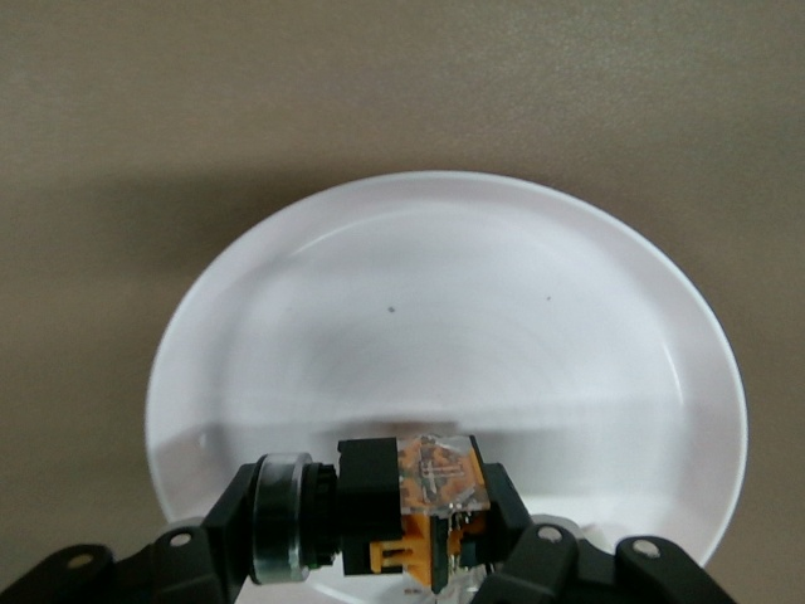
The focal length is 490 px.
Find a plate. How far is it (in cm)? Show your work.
Location: (487, 307)
Edge pixels: (165, 334), (739, 380)
Size in the image = √((739 - 165)² + (380 - 334)²) = 576 px
True size ≈ 16.8 cm
Depth = focal length · true size / size in the image = 490 · 16.8 / 576 = 14.3 cm
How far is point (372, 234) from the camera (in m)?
0.147
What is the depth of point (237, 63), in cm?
13.8
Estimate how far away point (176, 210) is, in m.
0.153
